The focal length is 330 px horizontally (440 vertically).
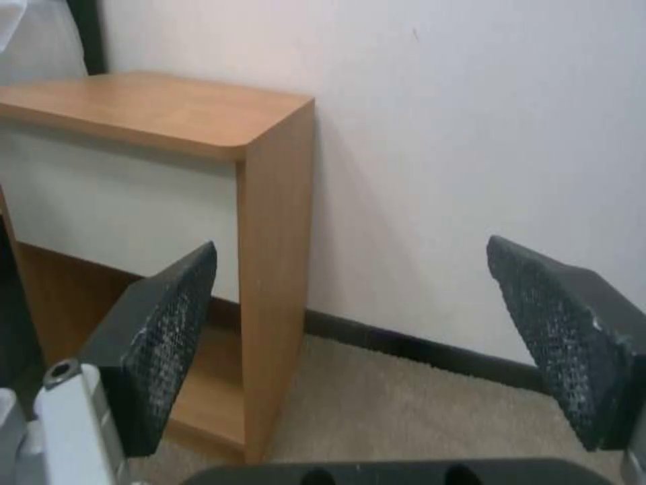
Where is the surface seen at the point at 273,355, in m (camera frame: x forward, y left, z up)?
(0.586, 0.091, -0.152)

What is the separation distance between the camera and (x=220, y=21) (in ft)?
2.071

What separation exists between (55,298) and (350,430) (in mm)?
572

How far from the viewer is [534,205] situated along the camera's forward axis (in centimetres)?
59.5

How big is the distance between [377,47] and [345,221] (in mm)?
265

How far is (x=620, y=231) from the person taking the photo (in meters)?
0.582

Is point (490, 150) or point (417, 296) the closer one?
point (490, 150)

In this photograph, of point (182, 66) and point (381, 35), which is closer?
point (381, 35)

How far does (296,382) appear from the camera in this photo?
721mm

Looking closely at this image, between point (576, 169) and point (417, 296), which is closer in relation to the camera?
point (576, 169)

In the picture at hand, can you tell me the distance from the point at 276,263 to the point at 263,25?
34.5cm

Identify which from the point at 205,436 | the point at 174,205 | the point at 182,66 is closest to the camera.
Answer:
the point at 174,205

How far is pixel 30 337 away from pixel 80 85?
42.7 cm

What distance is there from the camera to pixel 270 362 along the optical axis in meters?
0.578

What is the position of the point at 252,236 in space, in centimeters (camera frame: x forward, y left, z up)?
(42.0, 9.3, 0.6)

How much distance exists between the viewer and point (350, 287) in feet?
2.502

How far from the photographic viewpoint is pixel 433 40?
555mm

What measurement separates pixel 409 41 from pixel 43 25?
631 mm

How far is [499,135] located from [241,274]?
0.479 meters

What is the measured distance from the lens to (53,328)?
1.889ft

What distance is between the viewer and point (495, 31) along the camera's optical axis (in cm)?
52.6

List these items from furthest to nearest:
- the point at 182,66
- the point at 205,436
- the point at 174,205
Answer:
the point at 182,66
the point at 205,436
the point at 174,205

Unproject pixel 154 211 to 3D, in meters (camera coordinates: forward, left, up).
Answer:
(0.416, 0.218, 0.030)
